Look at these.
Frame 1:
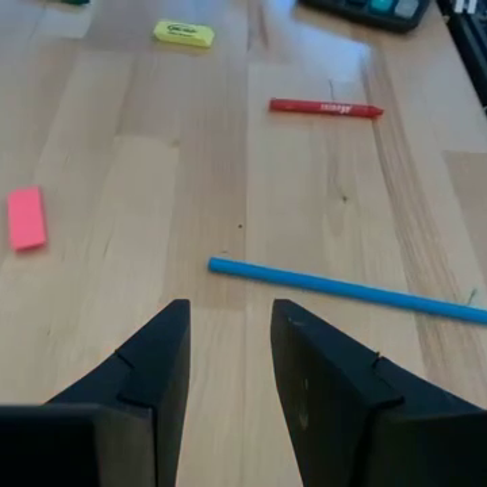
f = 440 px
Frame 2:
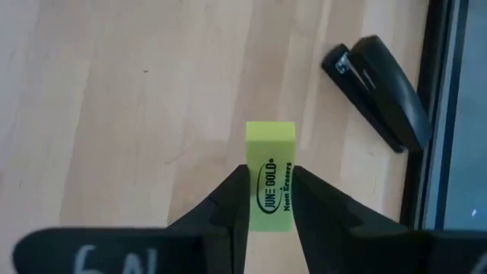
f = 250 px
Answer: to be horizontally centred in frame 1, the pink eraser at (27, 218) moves right.
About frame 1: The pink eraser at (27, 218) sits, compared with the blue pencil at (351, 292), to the left in the photo.
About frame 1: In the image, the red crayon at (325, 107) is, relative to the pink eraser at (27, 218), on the right.
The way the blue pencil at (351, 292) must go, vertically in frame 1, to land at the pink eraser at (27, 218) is up.
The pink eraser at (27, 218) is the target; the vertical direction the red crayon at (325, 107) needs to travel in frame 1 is down.
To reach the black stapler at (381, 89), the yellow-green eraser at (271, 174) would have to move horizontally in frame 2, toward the right.
